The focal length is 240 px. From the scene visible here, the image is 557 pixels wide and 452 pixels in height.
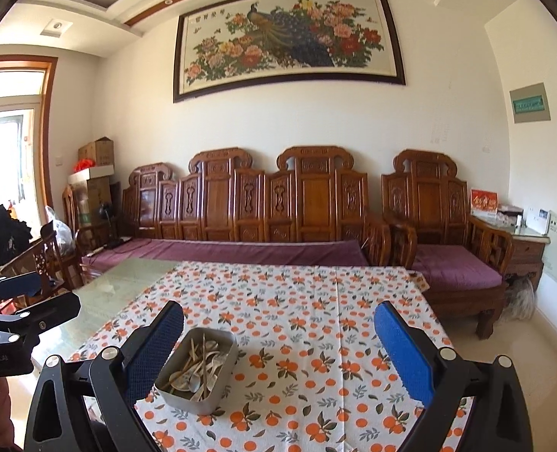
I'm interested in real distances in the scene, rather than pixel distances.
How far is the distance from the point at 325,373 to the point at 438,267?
0.94m

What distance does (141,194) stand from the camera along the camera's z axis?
1.89 m

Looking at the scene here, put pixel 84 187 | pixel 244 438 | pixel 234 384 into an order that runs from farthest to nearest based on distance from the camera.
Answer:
pixel 84 187
pixel 234 384
pixel 244 438

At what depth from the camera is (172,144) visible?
178.0 cm

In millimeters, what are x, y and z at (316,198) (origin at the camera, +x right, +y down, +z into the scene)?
(255, -190, 1573)

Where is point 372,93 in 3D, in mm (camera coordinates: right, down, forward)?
(668, -960, 1399)

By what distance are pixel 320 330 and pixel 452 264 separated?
37.69 inches

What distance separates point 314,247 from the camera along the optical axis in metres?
1.46

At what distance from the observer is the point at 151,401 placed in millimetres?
328

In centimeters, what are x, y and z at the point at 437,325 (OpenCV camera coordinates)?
(45.1, 27.5, 50.9)

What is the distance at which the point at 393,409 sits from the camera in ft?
0.99

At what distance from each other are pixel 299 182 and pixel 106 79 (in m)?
2.53

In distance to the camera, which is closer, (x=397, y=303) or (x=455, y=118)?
(x=397, y=303)

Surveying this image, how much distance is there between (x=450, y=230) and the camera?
1355 mm

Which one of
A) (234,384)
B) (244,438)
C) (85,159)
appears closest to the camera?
(244,438)

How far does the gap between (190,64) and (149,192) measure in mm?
1185

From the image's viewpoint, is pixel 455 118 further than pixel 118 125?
No

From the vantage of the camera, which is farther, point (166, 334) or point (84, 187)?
point (84, 187)

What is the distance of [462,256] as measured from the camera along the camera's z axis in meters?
1.11

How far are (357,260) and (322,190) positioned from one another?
1.836 ft

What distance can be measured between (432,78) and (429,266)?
142.8 cm

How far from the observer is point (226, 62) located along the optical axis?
1509 mm

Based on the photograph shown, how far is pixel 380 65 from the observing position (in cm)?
130.4
